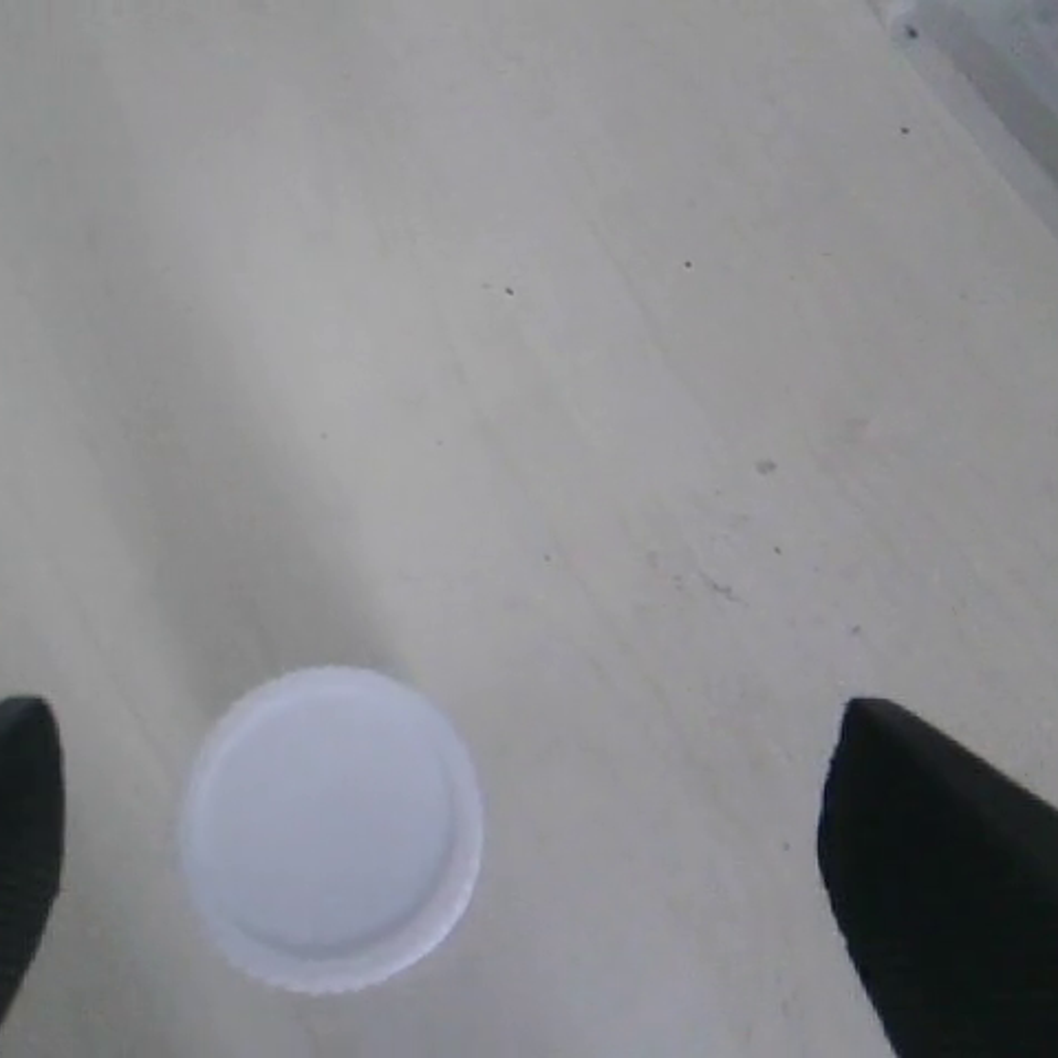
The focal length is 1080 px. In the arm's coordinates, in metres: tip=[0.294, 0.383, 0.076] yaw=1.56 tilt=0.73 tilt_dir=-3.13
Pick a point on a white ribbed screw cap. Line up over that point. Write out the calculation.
White ribbed screw cap: pixel (333, 825)
Where the gripper would land: (452, 779)
Offset right in the image: about -0.013 m
Offset up in the image: about -0.005 m
Image right, in the arm's axes = (cos(yaw), sin(yaw)) = (cos(1.56), sin(1.56)) = (0.011, 1.000)
Image up, in the arm's axes = (-sin(yaw), cos(yaw)) = (-1.000, 0.011)
Move = offset right * image right + offset up * image up = -0.013 * (0.011, 1.000) + (-0.005) * (-1.000, 0.011) = (0.005, -0.013) m
New position = tip + move = (0.294, 0.383) + (0.005, -0.013) = (0.299, 0.370) m
Length of the move = sqrt(0.005^2 + (-0.013)^2) = 0.014 m
Lined up to begin with (within 0.02 m)? 0.014 < 0.02, so yes
